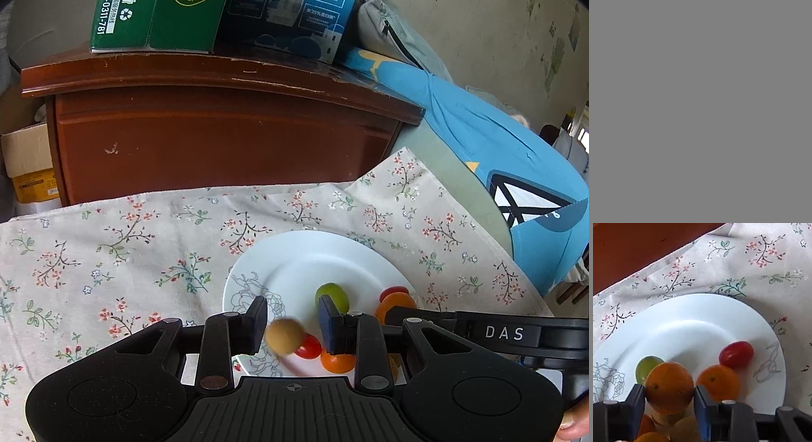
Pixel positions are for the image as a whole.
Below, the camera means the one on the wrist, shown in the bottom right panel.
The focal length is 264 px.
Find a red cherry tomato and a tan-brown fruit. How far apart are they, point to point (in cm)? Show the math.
Red cherry tomato: pixel (736, 354), depth ~ 19.4 cm
Tan-brown fruit: pixel (688, 436), depth ~ 16.7 cm
Gap in the image plane ~ 6.6 cm
Depth gap = 19.4 - 16.7 = 2.7 cm
Total distance = sqrt(gap in the image plane**2 + depth gap**2) = sqrt(6.6**2 + 2.7**2) = 7.1 cm
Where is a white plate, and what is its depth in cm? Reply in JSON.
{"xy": [689, 317], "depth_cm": 26.3}
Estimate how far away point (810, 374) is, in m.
0.178
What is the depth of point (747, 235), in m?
0.304
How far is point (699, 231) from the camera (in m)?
0.329
